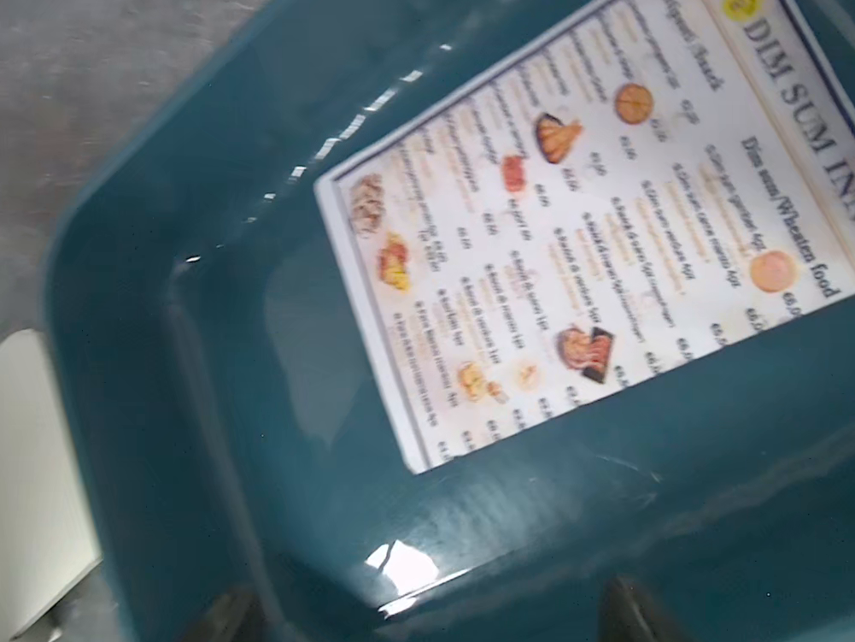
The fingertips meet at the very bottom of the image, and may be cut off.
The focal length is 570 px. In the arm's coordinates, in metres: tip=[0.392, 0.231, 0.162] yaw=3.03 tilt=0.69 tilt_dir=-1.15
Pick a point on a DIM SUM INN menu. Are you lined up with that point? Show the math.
DIM SUM INN menu: at (642, 197)
Going straight down, the gripper lands at: (573, 465)
Offset right in the picture ≈ 0.030 m
Offset up in the picture ≈ 0.097 m
Picture right, in the arm's axes = (cos(yaw), sin(yaw)) = (cos(3.03), sin(3.03)) = (-0.994, 0.111)
Picture up, in the arm's axes = (-sin(yaw), cos(yaw)) = (-0.111, -0.994)
Move = offset right × picture right + offset up × picture up = 0.030 × (-0.994, 0.111) + 0.097 × (-0.111, -0.994) = (-0.041, -0.093) m
Target = tip + move = (0.392, 0.231) + (-0.041, -0.093) = (0.351, 0.138) m
Distance to move = √((-0.041)² + (-0.093)²) = 0.102 m
Lined up (within 0.02 m)? 0.102 ≥ 0.02, so no
